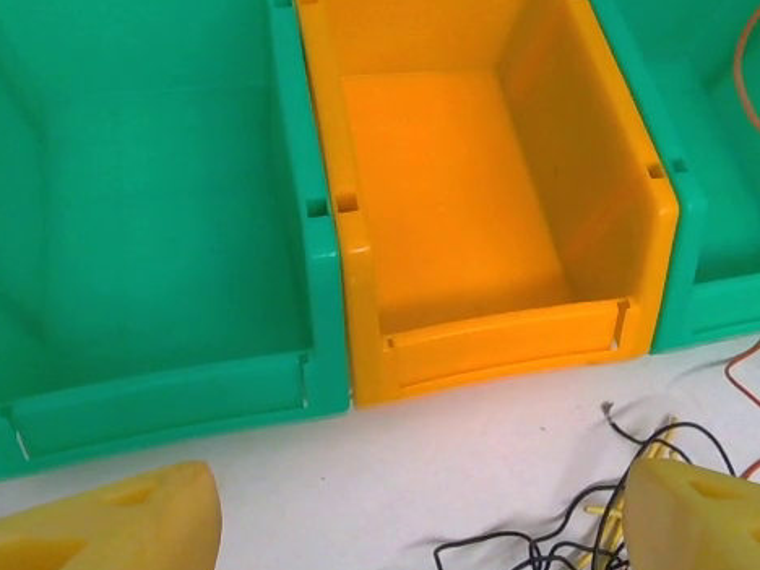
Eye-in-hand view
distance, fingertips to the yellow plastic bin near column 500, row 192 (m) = 0.228
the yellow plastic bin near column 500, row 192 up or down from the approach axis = down
